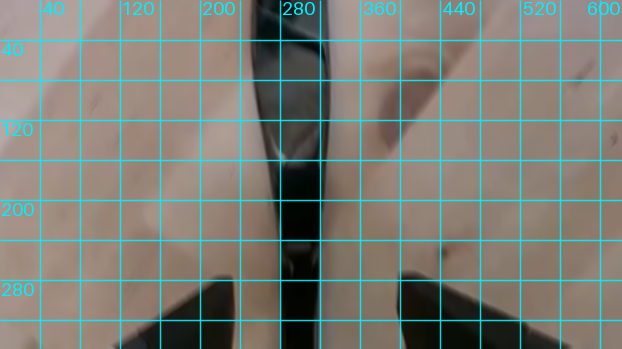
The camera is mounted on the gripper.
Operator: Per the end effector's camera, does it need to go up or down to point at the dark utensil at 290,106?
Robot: For the jaws to point directly at the dark utensil at 290,106, the camera frame direction is up.
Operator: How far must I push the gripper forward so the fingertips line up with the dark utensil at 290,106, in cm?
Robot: The along-axis distance from the fingertips to the dark utensil at 290,106 works out to 2.7 cm.
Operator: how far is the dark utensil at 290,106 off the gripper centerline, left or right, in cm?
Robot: The side-to-side move that centers the gripper on the dark utensil at 290,106 is 0.7 cm to the left.
